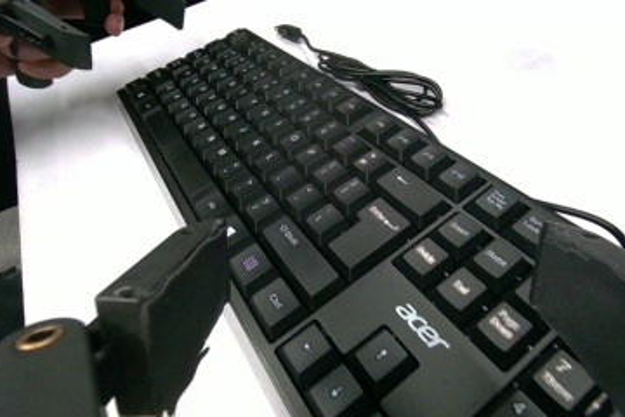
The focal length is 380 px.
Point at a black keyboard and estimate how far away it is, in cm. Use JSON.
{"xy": [384, 238], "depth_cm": 16.0}
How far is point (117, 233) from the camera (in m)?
0.220
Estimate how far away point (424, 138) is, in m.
0.202
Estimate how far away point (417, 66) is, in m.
0.288
